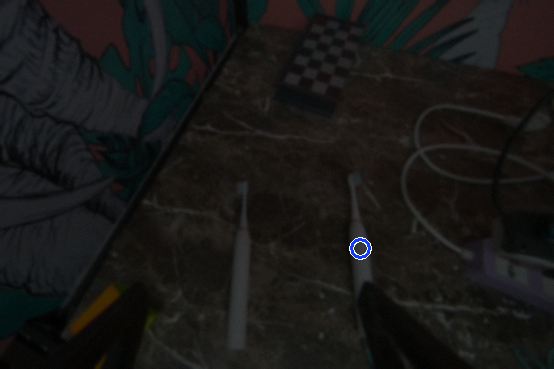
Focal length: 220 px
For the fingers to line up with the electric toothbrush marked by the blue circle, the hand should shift 152 mm right.
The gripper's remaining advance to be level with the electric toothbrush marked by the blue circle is 160 mm.
